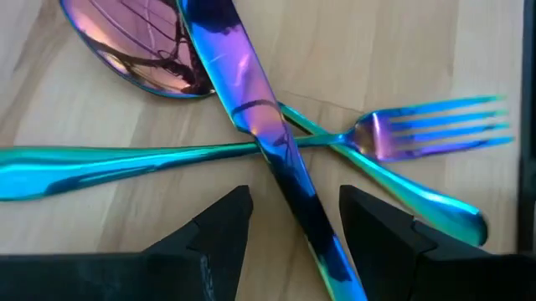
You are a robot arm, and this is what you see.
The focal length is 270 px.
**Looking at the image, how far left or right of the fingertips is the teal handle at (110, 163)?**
66mm to the left or so.

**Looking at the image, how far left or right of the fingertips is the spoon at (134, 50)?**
58mm to the left or so.

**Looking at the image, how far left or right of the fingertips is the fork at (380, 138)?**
36mm to the right or so.

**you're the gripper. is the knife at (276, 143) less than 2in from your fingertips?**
Yes.

